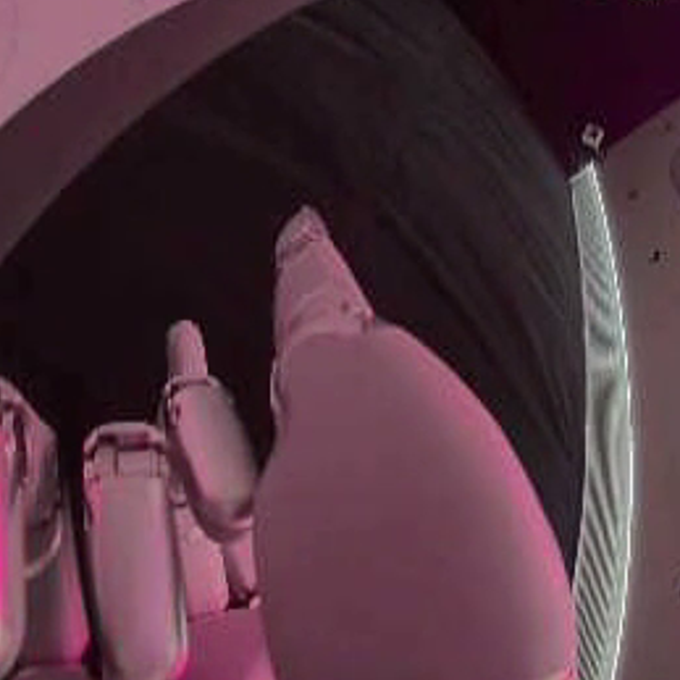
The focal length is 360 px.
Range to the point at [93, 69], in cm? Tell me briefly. From the viewpoint of this photo, the point at [93, 69] is 18.8 cm away.
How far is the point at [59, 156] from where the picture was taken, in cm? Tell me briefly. The range from the camera to the point at [59, 156] is 20.7 cm.
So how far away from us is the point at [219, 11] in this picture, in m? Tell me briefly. The point at [219, 11] appears at a camera distance of 0.299 m.
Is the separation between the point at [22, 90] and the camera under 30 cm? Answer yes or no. Yes
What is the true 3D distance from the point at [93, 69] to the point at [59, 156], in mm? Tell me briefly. Measured in 3D, the distance from the point at [93, 69] to the point at [59, 156] is 62 mm.
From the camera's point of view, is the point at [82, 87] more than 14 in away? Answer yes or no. No
